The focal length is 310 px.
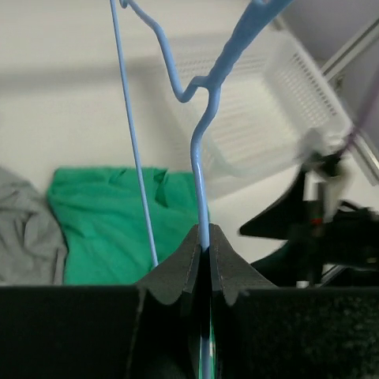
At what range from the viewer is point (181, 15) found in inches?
28.30

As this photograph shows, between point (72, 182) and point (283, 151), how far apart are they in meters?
0.426

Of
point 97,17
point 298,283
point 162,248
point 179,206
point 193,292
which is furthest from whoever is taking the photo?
point 97,17

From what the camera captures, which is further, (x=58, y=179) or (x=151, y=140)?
(x=151, y=140)

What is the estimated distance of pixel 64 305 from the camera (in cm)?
3.3

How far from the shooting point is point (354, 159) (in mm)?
737

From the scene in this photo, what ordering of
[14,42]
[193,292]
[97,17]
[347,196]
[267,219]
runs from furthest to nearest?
[347,196], [97,17], [14,42], [267,219], [193,292]

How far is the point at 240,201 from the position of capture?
22.17 inches

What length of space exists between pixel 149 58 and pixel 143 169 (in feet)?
0.911

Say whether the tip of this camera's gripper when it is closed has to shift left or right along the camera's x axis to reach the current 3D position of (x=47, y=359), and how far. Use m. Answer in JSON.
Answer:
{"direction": "left", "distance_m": 0.022}

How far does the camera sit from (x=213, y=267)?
3.63 inches

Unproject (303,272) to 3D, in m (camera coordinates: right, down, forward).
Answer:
(0.098, 0.071, 0.258)

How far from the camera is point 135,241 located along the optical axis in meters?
0.420

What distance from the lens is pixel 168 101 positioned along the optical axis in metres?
0.599

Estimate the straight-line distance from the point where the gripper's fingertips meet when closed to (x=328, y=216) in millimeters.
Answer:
171

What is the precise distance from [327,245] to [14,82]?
1.670 feet

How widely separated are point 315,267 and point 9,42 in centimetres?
57.6

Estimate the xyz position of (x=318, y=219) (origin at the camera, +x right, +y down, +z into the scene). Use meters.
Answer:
(0.115, 0.026, 0.269)

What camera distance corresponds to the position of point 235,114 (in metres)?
0.641

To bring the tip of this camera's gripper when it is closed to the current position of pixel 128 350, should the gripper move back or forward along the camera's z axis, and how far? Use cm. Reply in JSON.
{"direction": "back", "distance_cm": 11.5}

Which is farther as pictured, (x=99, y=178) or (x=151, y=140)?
(x=151, y=140)

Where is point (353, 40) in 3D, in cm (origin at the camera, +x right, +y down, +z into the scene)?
(36.5, -33.4, 66.7)

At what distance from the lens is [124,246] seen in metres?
0.408

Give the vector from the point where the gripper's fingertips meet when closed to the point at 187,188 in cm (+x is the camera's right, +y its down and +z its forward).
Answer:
(-1.1, -2.0, 35.7)

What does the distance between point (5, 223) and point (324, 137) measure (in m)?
0.373

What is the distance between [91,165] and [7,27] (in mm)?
283

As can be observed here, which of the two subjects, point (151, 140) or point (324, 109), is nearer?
point (151, 140)
